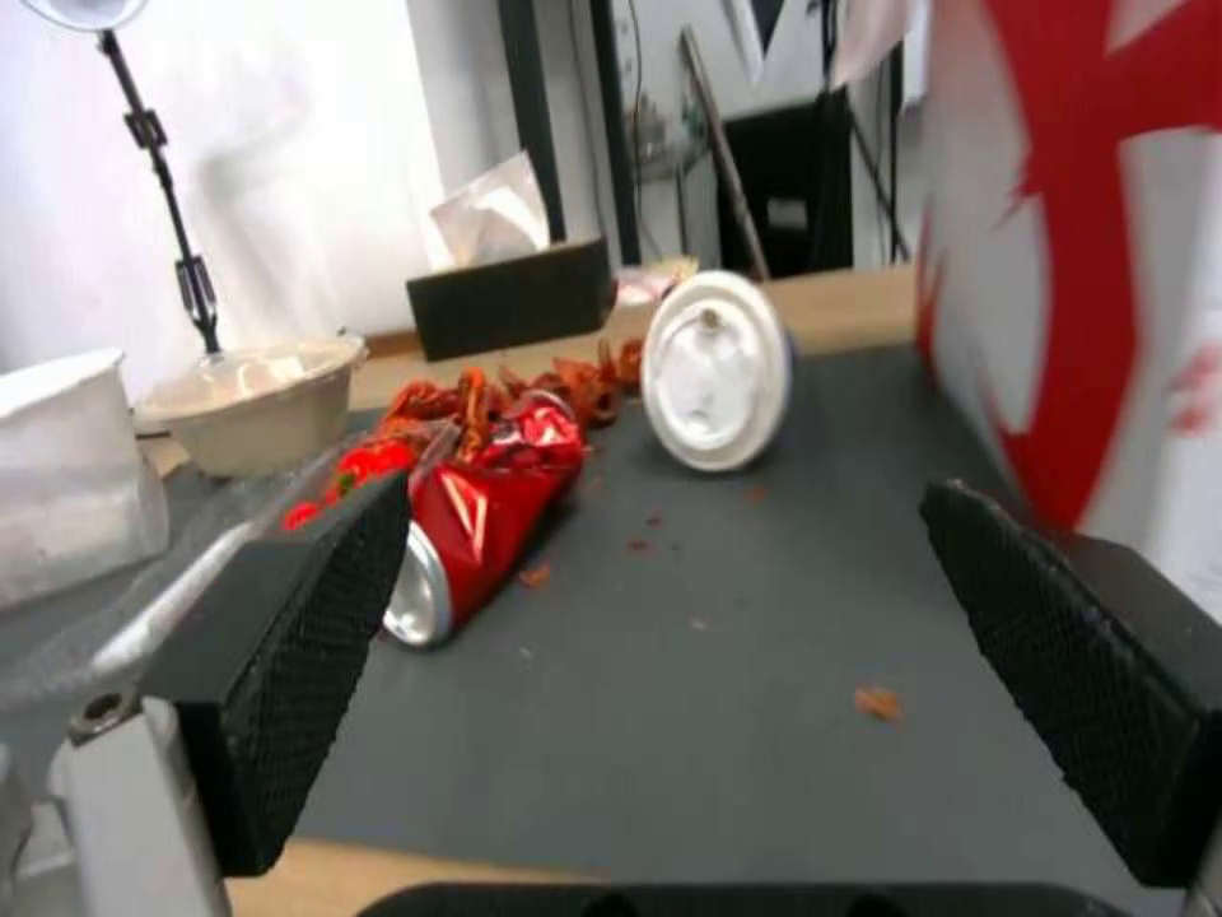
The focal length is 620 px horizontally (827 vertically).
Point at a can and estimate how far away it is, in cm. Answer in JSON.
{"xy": [719, 354], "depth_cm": 36.3}
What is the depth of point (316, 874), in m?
0.218
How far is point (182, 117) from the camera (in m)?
0.856
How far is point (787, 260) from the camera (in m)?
2.527
